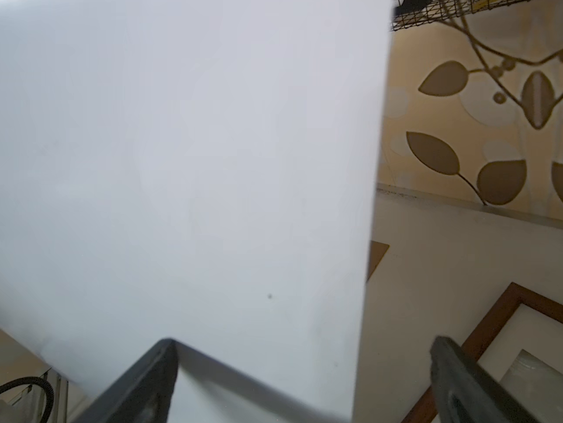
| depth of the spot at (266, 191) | 6 centimetres. |
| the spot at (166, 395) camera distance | 10 centimetres. |
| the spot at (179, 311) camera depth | 9 centimetres. |
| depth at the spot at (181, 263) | 8 centimetres. |
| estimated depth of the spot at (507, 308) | 35 centimetres. |
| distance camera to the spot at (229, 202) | 6 centimetres. |
